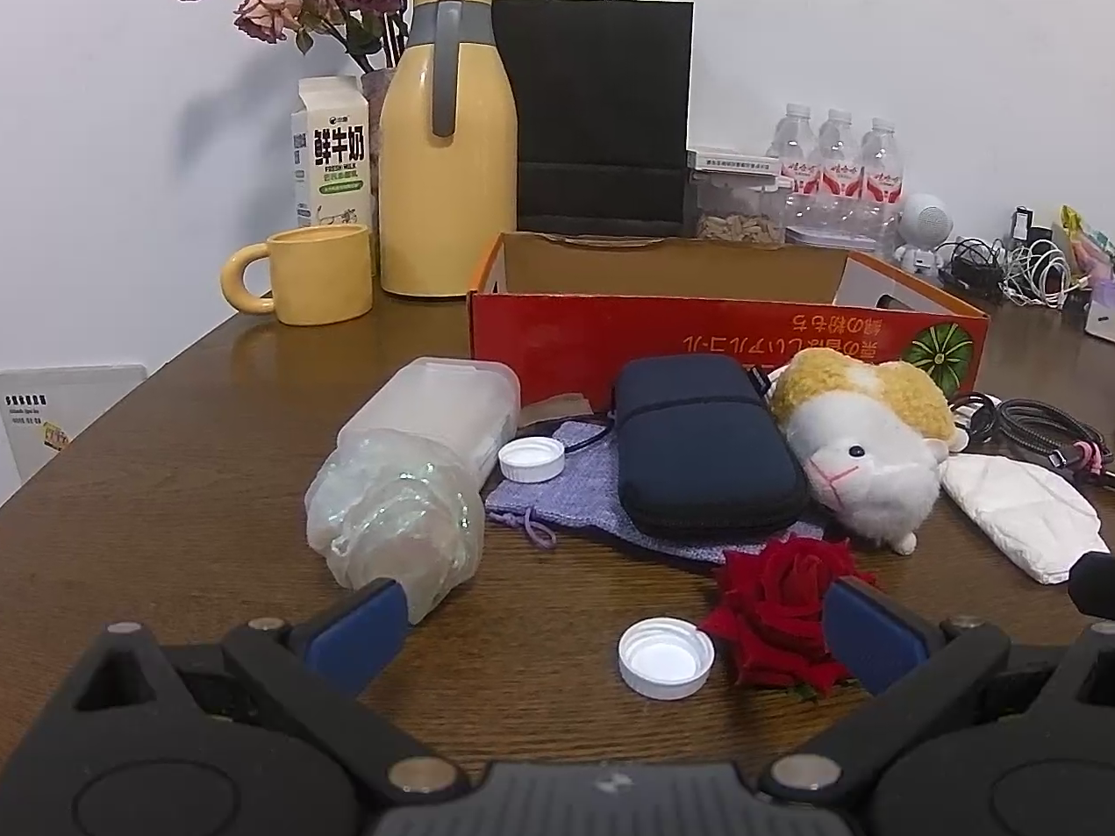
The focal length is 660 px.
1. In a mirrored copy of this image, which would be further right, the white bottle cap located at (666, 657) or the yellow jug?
The yellow jug
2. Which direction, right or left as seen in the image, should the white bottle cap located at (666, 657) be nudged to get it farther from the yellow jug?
Right
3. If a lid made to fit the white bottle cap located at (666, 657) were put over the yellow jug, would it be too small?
Yes
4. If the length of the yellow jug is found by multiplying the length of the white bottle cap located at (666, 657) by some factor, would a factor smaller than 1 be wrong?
Yes
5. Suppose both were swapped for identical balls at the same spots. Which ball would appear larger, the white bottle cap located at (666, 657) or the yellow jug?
The white bottle cap
